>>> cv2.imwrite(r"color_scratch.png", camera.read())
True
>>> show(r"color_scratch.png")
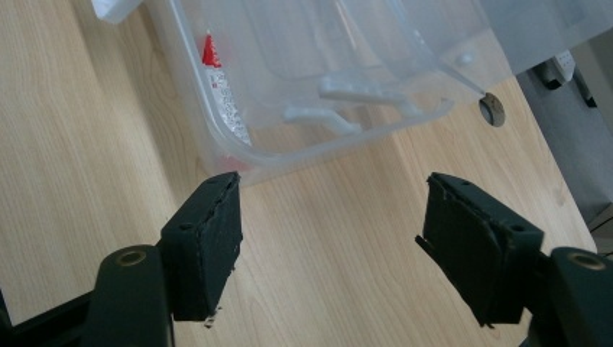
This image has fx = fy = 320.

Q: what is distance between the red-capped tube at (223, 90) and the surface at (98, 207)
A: around 123 mm
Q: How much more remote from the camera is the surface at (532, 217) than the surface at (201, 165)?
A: around 146 mm
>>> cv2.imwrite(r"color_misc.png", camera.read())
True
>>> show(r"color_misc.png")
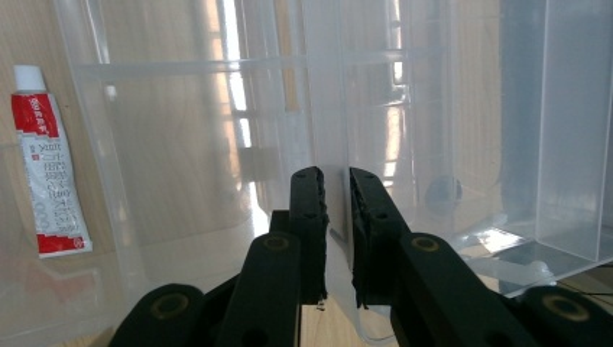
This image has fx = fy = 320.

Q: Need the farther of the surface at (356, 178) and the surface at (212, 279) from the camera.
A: the surface at (212, 279)
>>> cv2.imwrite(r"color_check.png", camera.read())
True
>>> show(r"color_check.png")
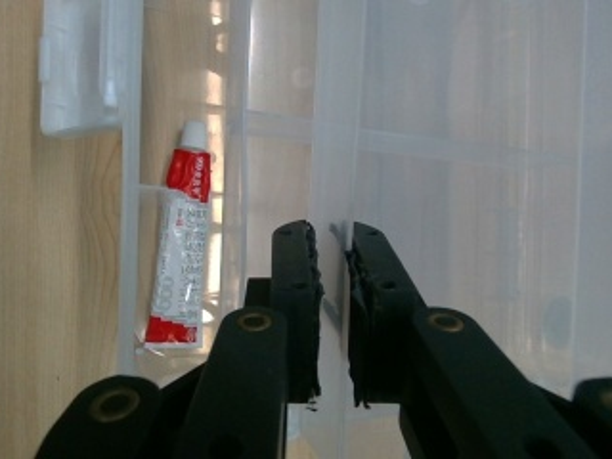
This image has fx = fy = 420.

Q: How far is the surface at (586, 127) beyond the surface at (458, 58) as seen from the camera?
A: around 38 mm
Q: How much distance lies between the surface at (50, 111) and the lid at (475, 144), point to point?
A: around 203 mm
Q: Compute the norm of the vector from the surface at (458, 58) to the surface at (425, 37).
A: around 20 mm
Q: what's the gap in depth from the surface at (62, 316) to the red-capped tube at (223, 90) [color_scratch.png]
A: around 192 mm
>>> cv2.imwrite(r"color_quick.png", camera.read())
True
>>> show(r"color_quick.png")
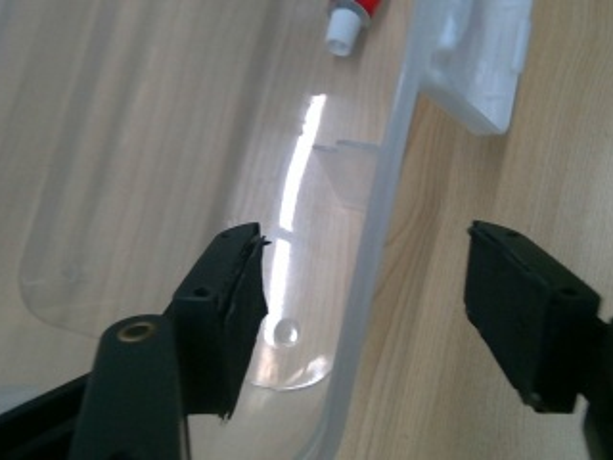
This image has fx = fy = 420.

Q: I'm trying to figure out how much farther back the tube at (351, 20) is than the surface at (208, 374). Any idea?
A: around 123 mm
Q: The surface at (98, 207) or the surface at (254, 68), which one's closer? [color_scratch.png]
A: the surface at (98, 207)
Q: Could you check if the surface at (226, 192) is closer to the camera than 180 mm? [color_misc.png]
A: no
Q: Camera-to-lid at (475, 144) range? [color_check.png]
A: around 217 mm
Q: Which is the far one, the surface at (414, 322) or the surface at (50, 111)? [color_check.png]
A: the surface at (50, 111)
